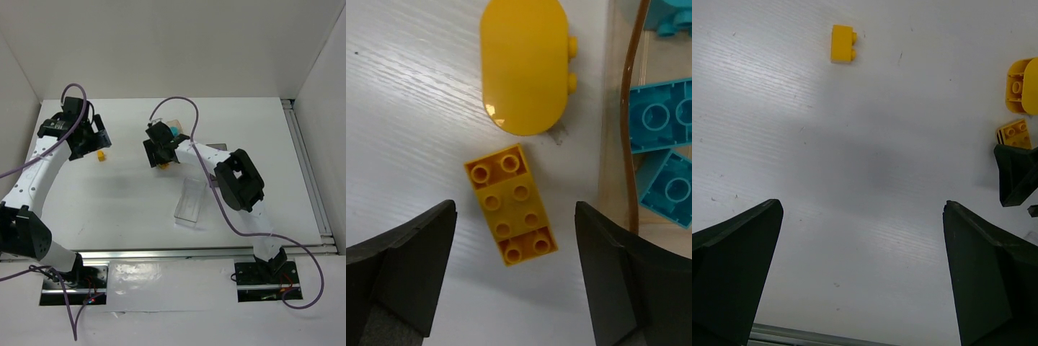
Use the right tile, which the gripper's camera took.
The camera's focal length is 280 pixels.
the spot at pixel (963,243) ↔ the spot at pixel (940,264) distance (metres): 0.312
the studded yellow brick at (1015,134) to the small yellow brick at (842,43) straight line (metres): 0.230
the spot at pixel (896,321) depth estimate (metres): 0.410
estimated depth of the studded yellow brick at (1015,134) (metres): 0.341
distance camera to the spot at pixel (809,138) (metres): 0.322
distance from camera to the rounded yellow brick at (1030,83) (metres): 0.311
